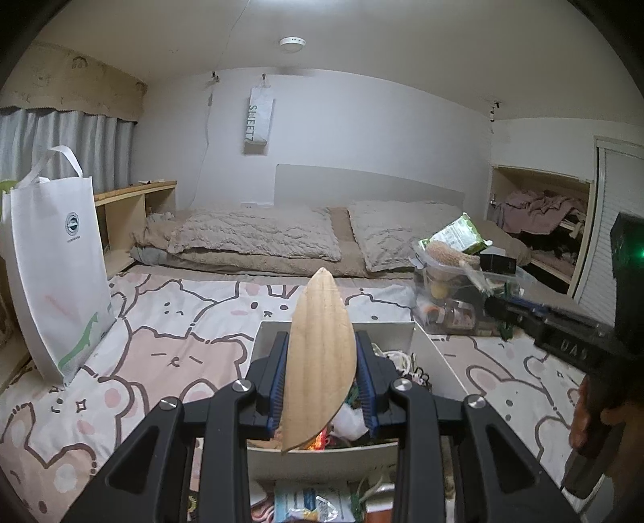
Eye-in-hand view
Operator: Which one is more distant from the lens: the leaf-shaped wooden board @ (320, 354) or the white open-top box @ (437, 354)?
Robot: white open-top box
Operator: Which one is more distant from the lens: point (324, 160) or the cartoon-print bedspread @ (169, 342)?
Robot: point (324, 160)
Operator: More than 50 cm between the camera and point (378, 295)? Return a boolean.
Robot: True
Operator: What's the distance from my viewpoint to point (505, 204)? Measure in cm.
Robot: 121.7
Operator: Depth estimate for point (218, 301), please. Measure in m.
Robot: 0.675
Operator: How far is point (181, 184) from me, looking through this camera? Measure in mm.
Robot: 1142
